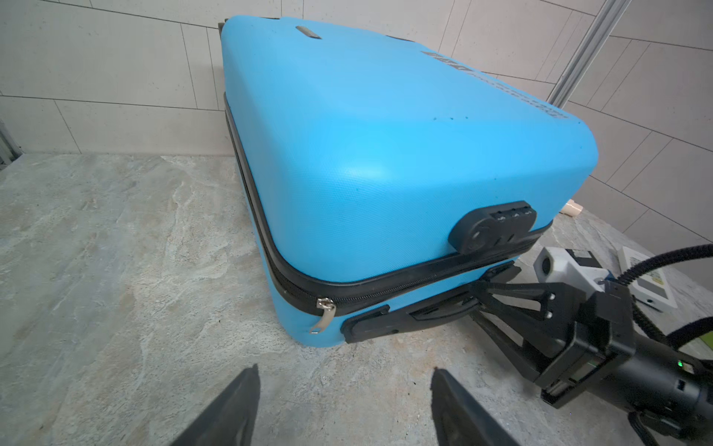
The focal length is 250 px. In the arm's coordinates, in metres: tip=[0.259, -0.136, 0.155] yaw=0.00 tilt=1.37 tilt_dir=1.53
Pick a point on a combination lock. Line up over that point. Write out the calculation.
Combination lock: at (492, 228)
Where the gripper would land: below the picture
Gap right in the picture: about 0.098 m
Gap up in the picture: about 0.088 m
Picture right, in the arm's axes = (cos(yaw), sin(yaw)) = (cos(0.00), sin(0.00)) = (1.000, 0.000)
Picture up, in the arm's axes = (-sin(yaw), cos(yaw)) = (0.000, 1.000)
Move = gap right * picture right + gap up * picture up = 0.098 * (1.000, 0.000) + 0.088 * (0.000, 1.000) = (0.098, 0.088) m
New position = tip + move = (0.259, -0.136) + (0.098, 0.088) = (0.357, -0.048) m
Length of the move = sqrt(0.098^2 + 0.088^2) = 0.132 m
Lined up before moving (within 0.02 m)? 0.132 >= 0.02, so no
